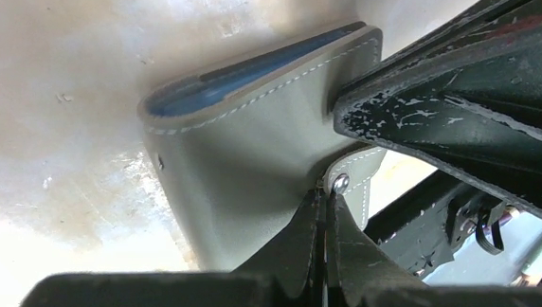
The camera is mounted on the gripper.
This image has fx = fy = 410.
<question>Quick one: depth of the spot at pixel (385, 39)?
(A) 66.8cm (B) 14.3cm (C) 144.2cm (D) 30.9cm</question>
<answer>B</answer>
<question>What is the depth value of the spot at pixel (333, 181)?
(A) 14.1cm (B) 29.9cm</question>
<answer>A</answer>
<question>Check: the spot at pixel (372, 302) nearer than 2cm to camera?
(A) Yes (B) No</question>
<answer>B</answer>
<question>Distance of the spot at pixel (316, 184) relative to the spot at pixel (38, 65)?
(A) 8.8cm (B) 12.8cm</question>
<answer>A</answer>
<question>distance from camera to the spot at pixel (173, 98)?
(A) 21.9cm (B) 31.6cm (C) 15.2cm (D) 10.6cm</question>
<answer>D</answer>
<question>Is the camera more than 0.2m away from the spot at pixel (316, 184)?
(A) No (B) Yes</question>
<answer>A</answer>
